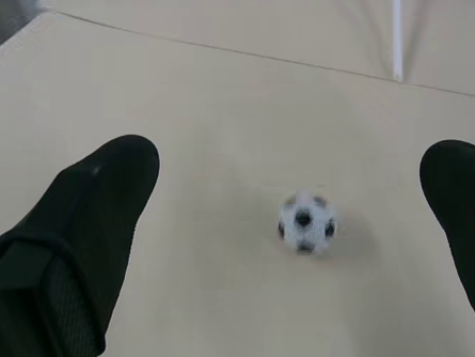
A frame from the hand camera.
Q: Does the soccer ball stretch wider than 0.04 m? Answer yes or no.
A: No
